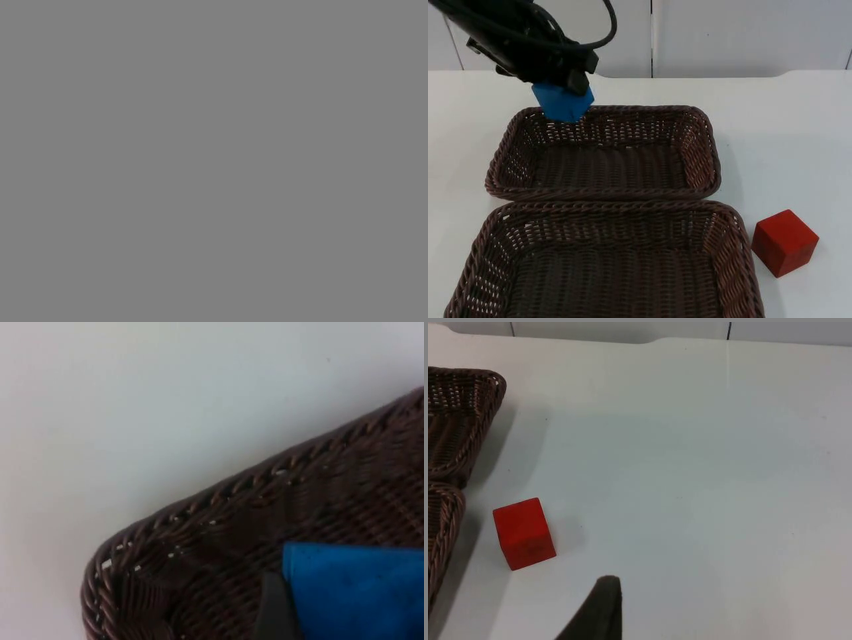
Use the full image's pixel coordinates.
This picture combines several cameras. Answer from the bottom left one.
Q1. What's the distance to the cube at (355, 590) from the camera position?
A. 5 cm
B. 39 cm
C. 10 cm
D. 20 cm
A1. C

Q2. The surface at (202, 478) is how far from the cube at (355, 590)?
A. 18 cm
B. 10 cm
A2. A

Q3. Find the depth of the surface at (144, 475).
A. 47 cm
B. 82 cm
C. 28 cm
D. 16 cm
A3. C

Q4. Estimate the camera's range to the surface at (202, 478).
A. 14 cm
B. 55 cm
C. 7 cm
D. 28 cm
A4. D

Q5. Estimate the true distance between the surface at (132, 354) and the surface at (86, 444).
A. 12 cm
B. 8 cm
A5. B

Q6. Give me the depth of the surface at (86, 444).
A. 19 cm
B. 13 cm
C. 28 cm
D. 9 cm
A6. C

